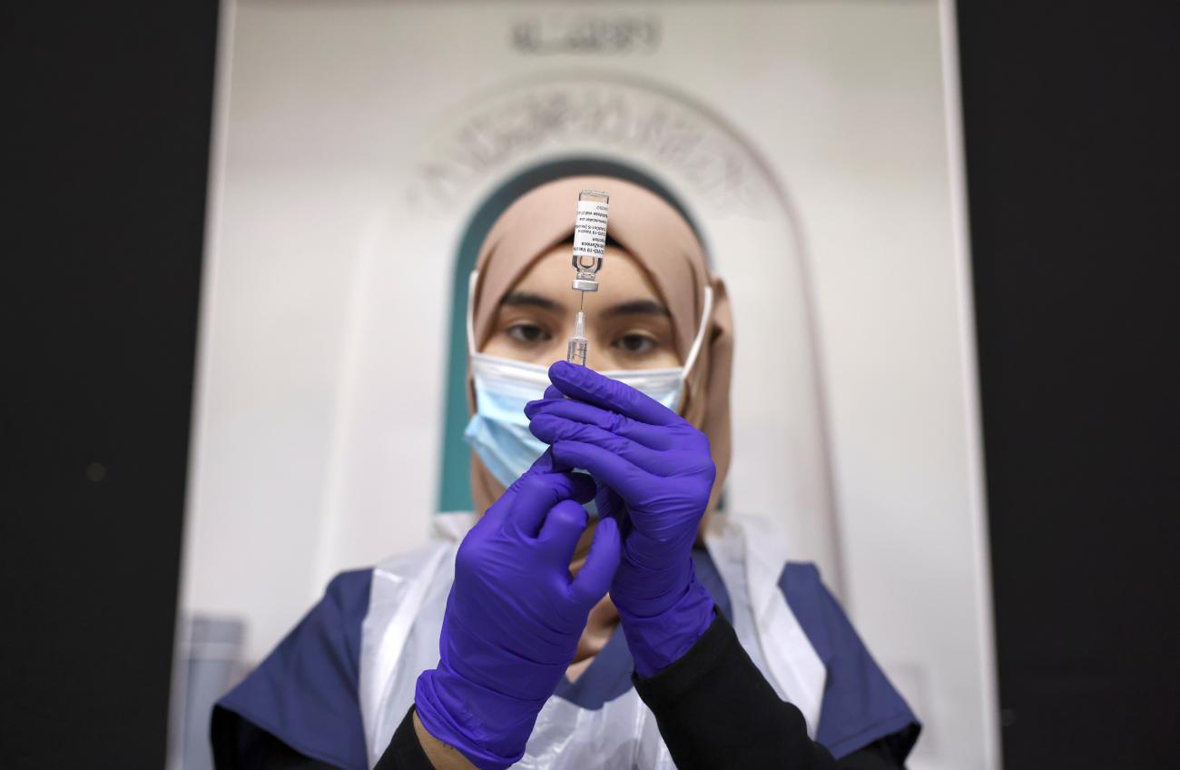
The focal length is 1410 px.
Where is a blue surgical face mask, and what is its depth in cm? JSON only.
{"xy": [529, 385], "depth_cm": 89.4}
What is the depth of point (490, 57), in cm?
114.9
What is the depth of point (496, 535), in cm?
79.5
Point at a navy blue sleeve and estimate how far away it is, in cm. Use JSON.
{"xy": [848, 674], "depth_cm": 93.1}
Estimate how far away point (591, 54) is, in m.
1.144
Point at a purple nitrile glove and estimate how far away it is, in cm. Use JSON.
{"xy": [638, 498], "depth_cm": 79.1}
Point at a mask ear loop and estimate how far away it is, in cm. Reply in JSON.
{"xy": [697, 339], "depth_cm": 93.8}
